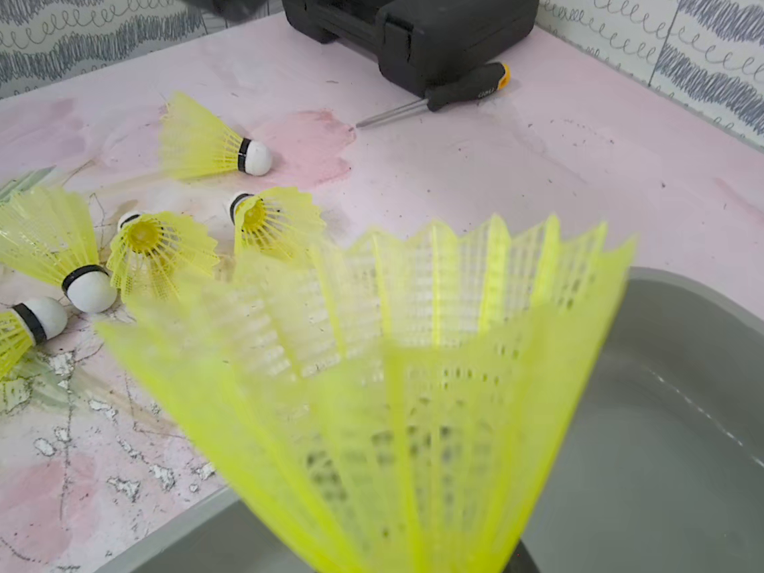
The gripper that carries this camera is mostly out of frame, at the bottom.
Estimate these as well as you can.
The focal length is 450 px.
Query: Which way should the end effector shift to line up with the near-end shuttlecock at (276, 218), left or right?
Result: left
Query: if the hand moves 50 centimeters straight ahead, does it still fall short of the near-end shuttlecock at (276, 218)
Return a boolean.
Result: false
